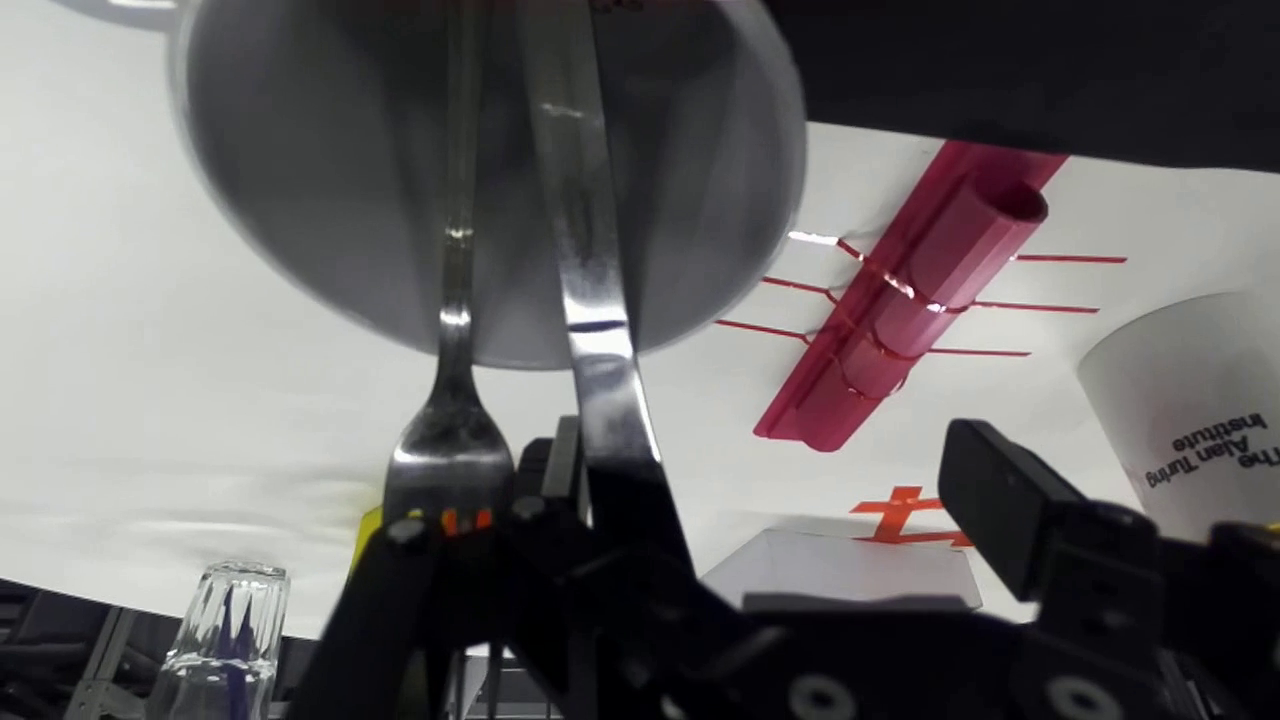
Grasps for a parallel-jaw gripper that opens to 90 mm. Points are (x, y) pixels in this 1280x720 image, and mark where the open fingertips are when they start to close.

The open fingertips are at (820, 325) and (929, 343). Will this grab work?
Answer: Yes

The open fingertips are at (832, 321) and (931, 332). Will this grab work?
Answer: Yes

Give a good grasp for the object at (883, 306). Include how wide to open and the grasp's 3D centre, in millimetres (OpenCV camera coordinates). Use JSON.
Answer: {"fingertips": [[798, 334], [954, 336]], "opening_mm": 67, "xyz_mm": [104, -10, 287]}

